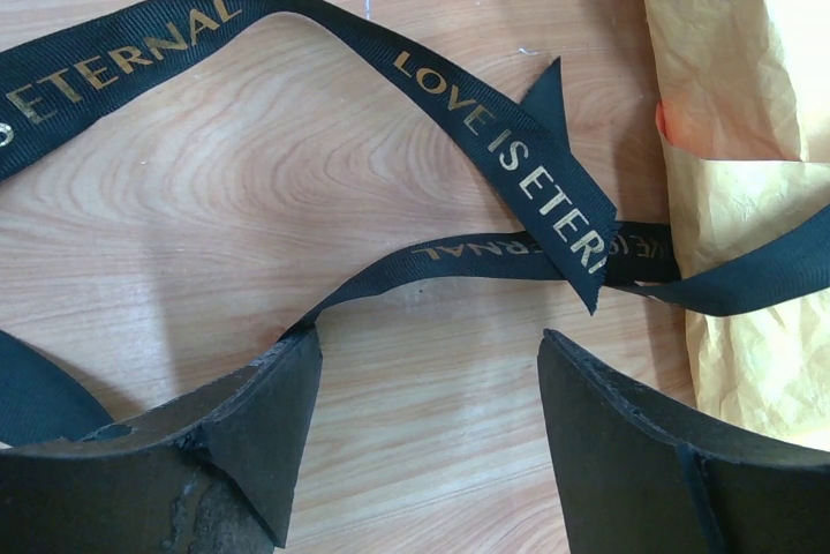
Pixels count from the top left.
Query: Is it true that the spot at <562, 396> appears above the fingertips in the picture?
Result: no
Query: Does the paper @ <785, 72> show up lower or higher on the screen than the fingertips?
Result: higher
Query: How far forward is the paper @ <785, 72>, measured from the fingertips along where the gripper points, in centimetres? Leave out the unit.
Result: 3.6
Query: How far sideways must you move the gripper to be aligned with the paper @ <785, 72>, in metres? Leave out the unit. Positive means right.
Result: 0.088
